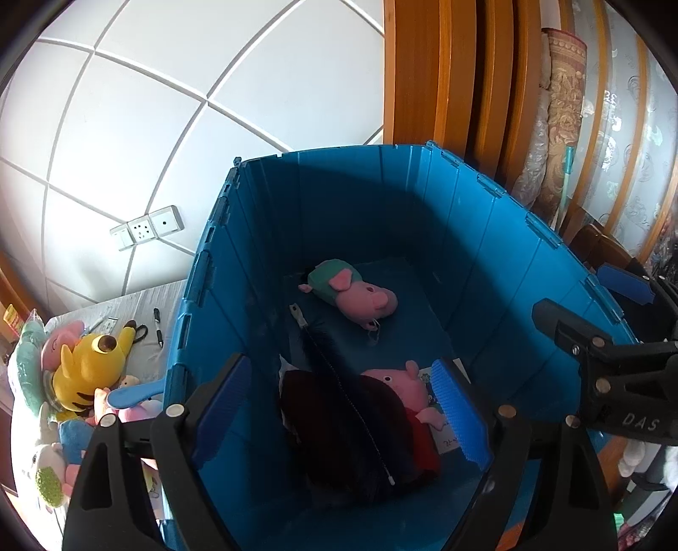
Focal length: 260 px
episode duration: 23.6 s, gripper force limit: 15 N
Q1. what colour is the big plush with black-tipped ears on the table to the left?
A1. It's yellow.

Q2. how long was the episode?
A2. 23.6 s

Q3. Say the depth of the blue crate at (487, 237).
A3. It's 13.4 inches away.

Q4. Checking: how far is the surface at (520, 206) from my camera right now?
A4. Its depth is about 10.6 inches.

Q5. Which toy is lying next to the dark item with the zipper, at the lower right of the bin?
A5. A pink pig plush in red is lying next to it.

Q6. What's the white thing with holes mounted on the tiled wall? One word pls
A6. Socket

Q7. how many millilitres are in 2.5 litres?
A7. There are 2500 millilitres in 2.5 litres.

